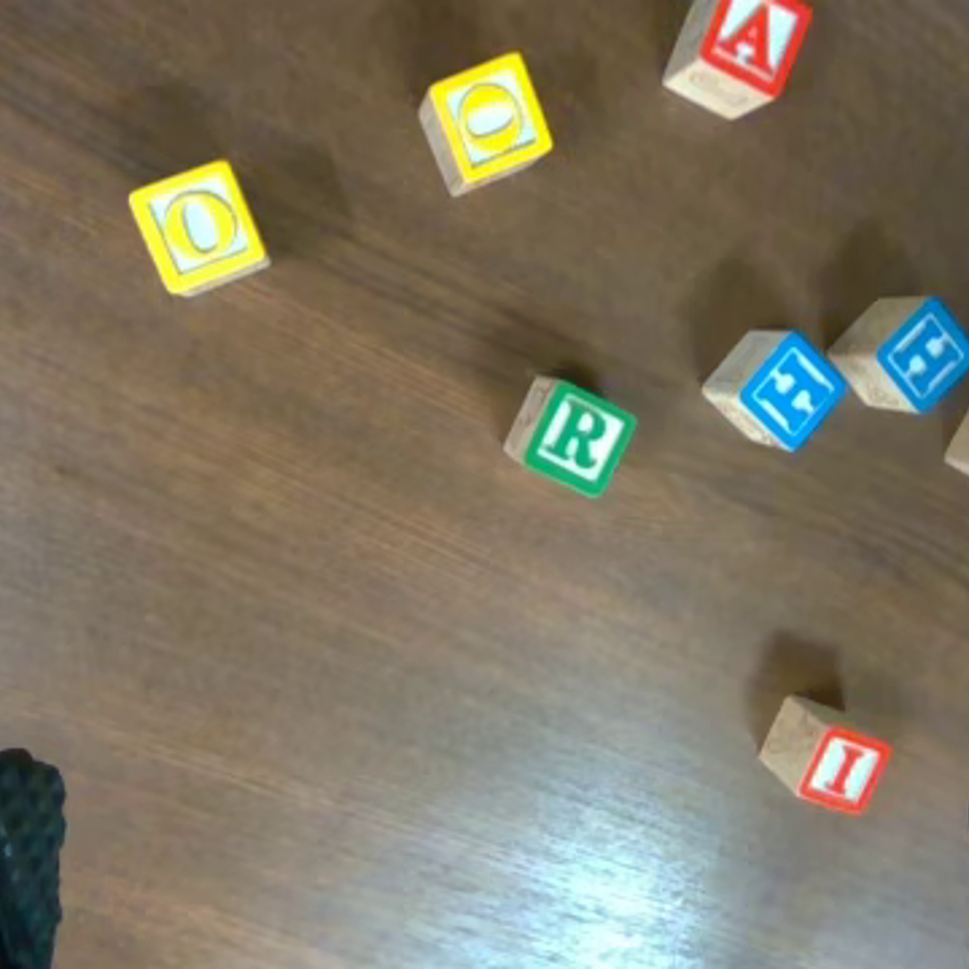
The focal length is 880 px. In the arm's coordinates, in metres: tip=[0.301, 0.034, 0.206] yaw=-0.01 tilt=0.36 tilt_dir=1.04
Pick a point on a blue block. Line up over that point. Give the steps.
Blue block: at (792, 394)
Where the gripper would land: (375, 490)
Error right in the image ≈ 0.140 m
Error up in the image ≈ 0.034 m
Image right, in the arm's axes = (cos(yaw), sin(yaw)) = (cos(-0.01), sin(-0.01)) = (1.000, -0.010)
Image up, in the arm's axes = (-sin(yaw), cos(yaw)) = (0.010, 1.000)
Move = error right × image right + error up × image up = 0.140 × (1.000, -0.010) + 0.034 × (0.010, 1.000) = (0.140, 0.033) m
Goal = tip + move = (0.301, 0.034) + (0.140, 0.033) = (0.441, 0.067) m
Length of the move = √(0.140² + 0.033²) = 0.144 m
Lined up before the move (within 0.02 m)? 0.144 ≥ 0.02, so no
